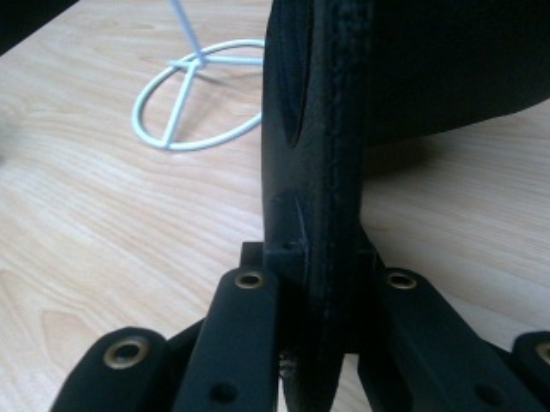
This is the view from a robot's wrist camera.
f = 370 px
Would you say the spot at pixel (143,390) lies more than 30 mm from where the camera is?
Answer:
Yes
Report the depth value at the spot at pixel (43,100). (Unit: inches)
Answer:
About 14.9 in.
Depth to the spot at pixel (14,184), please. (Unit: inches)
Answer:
About 11.7 in.
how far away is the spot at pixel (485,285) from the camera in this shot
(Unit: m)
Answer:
The depth is 0.158 m.
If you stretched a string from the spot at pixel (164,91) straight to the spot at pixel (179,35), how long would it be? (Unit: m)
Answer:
About 0.101 m.
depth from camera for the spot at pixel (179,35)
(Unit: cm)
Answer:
The spot at pixel (179,35) sits about 38.7 cm away.
